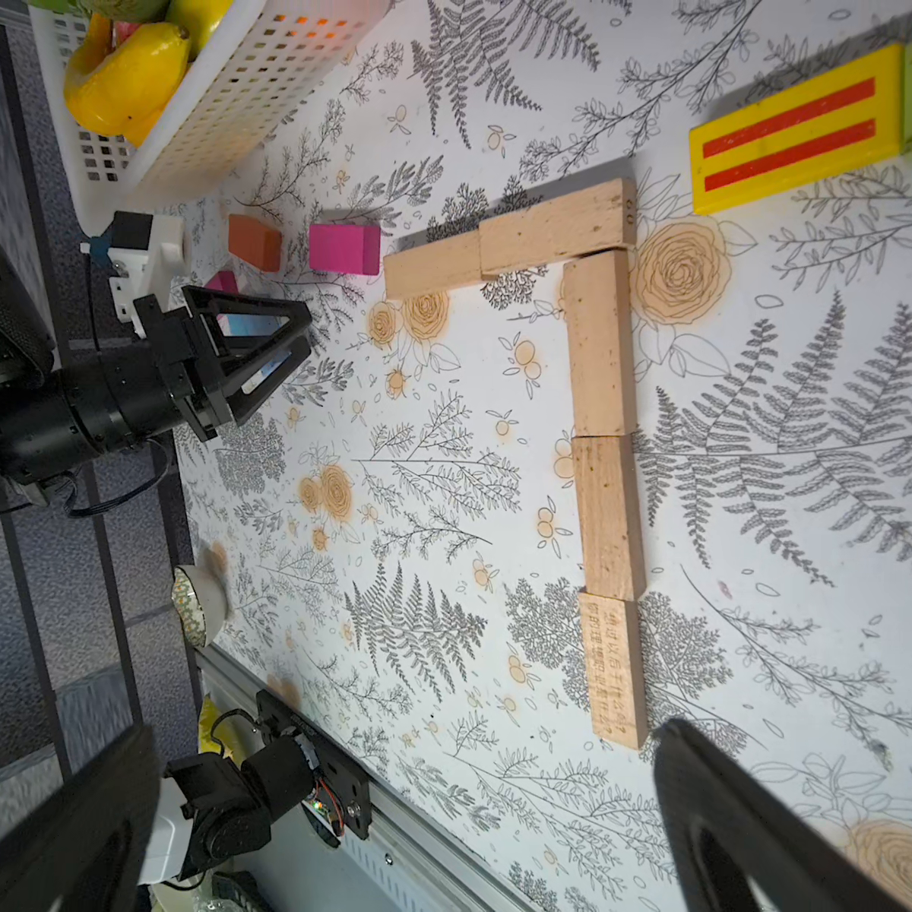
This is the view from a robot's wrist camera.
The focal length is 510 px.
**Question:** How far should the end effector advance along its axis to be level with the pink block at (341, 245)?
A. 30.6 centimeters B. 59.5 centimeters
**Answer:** A

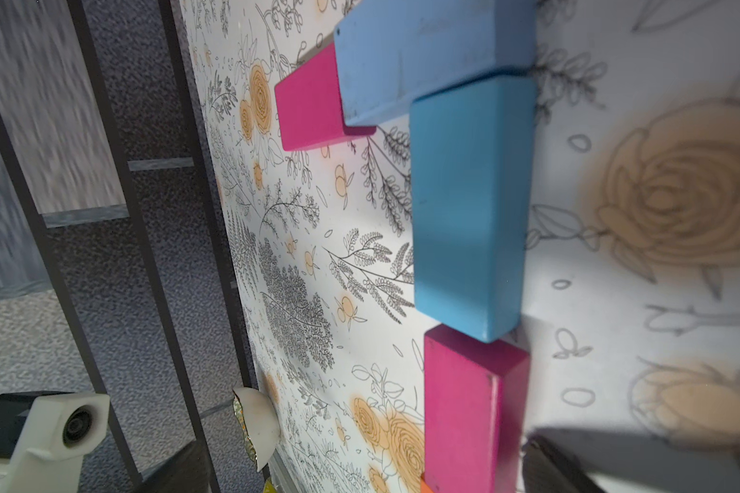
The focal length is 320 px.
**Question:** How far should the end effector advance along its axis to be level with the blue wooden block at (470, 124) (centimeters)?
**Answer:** 2.2 centimeters.

